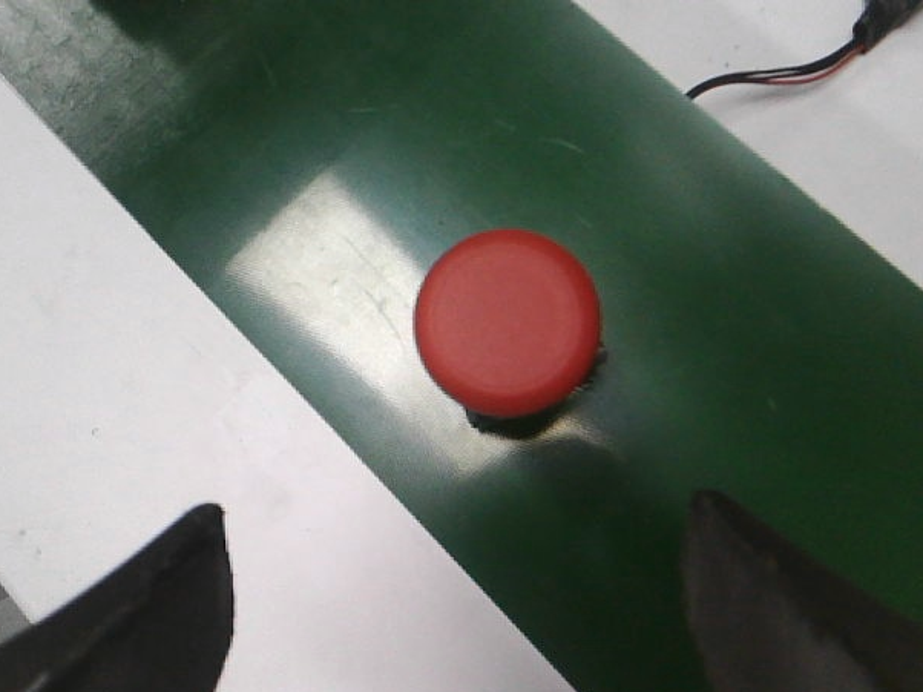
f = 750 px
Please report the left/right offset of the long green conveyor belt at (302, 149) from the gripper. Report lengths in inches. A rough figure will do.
2 in left.
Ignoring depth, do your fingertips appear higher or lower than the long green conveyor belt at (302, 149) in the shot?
Lower.
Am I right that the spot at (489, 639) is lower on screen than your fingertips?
Yes.
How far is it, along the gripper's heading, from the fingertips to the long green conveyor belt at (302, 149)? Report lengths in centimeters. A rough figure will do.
15 cm.
